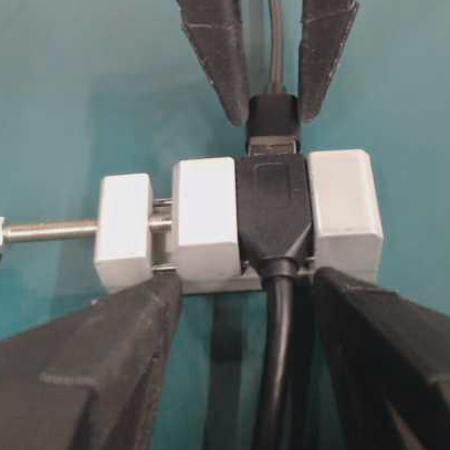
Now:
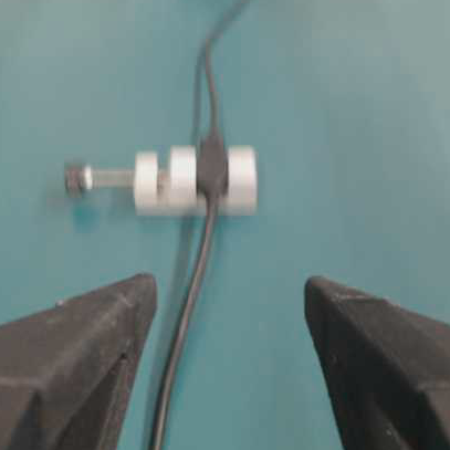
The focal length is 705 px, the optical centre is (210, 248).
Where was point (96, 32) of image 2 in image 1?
out of view
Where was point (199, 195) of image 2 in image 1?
[247, 269]
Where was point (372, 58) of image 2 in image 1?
out of view
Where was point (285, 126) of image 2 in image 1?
[417, 75]
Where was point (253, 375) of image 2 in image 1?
out of view
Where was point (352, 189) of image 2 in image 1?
out of view
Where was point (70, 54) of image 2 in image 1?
out of view
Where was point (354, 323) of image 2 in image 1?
on the gripper
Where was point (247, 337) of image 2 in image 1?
out of view
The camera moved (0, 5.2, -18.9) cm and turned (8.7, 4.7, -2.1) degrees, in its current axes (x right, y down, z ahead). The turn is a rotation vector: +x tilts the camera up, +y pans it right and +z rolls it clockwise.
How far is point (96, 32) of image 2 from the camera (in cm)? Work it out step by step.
Same point in image 1: out of view, so can't triangulate
Depth ≈ 46.1 cm
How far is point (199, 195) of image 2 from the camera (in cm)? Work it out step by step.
Same point in image 1: (247, 269)
Lens distortion: small
Without the rotation = (247, 269) rotated by (-8.7, -4.7, 2.1) degrees = (186, 378)
Disparity in y = 378 − 195 = 183 px
Pixels from centre = 378 − 248 = 130 px
Depth = (focal length × move down − pixels from centre × move ahead) / disparity = (705 × 5.2 − 130 × (-18.9)) / 183 = (3666 − (-2457)) / 183 = 6123 / 183 = 33.5 cm
